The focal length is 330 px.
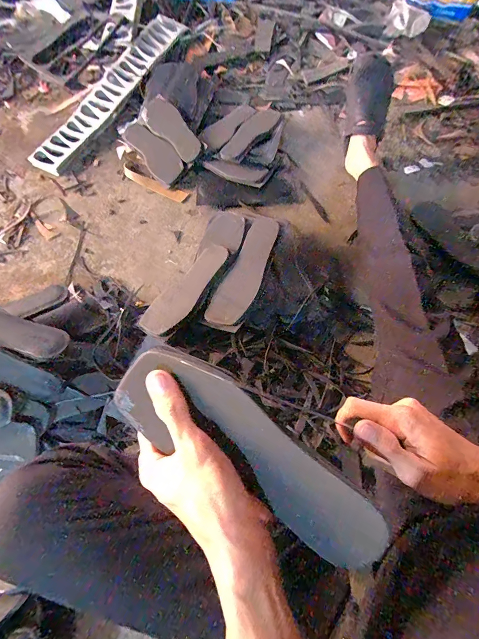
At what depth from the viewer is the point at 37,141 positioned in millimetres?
924

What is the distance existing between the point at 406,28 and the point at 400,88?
280mm

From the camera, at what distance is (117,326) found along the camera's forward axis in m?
0.694

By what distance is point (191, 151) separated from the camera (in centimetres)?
87.1

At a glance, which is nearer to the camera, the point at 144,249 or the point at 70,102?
the point at 144,249

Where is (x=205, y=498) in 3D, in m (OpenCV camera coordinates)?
(-0.024, 0.126, 0.234)

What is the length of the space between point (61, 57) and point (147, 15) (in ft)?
0.999

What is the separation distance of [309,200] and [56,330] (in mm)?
663

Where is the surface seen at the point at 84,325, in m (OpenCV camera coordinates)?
(-0.311, 0.013, 0.668)

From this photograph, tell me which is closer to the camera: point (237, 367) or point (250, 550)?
point (250, 550)

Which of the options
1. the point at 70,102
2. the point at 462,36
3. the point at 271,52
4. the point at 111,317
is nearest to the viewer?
the point at 111,317

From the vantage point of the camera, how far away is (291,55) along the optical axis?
1101mm

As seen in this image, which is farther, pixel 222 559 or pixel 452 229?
pixel 452 229

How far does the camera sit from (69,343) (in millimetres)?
635

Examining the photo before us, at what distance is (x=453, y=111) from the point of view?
1037mm

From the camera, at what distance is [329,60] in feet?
3.565

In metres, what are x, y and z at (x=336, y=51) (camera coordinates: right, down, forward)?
(0.313, -0.863, 1.071)

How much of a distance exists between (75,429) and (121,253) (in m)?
0.421

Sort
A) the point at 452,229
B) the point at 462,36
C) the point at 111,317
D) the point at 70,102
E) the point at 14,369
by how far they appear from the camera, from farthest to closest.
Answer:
the point at 462,36 > the point at 70,102 > the point at 452,229 > the point at 111,317 > the point at 14,369

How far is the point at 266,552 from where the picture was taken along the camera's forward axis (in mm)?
249

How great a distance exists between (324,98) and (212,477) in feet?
3.910

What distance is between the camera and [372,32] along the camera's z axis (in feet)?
3.843

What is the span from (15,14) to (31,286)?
3.368 feet
